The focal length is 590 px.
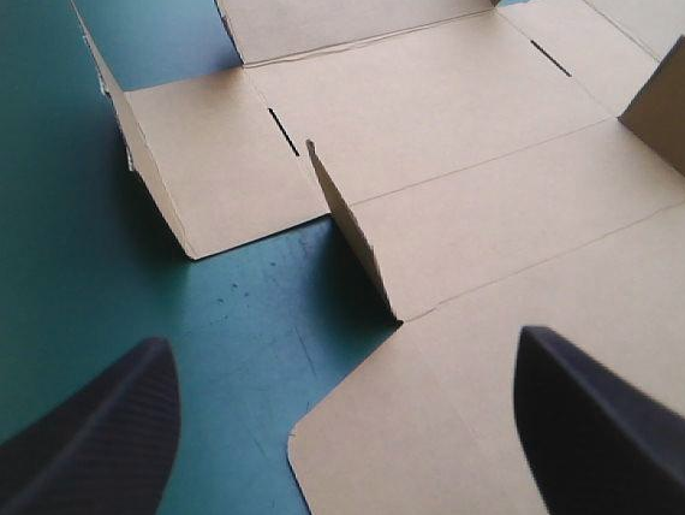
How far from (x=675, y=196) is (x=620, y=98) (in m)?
0.116

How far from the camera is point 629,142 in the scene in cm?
49.4

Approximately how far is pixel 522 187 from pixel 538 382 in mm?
370

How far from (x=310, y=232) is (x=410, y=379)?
0.401 ft

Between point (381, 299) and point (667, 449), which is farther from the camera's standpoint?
point (381, 299)

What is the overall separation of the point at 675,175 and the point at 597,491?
460 mm

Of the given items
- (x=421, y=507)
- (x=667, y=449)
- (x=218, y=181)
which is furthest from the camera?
(x=218, y=181)

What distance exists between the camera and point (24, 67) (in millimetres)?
488

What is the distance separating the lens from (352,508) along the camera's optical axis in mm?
315

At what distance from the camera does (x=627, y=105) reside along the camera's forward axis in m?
0.523

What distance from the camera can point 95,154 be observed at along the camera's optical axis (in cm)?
44.0

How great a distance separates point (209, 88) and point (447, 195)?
218 mm

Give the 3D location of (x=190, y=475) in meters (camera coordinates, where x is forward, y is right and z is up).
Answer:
(0.318, -0.079, -0.113)

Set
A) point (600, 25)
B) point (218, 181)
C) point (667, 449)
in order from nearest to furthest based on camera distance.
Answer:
point (667, 449) < point (218, 181) < point (600, 25)

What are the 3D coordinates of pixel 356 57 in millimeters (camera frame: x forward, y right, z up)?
(533, 13, 183)

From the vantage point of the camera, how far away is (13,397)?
13.15 inches

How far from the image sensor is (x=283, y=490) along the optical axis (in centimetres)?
31.8

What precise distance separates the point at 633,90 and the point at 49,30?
0.525 m

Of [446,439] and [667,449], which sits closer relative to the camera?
[667,449]

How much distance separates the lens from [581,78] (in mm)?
540

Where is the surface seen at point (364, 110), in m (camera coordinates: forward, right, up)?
(0.492, 0.019, 0.124)

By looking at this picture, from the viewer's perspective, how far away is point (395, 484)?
1.060ft
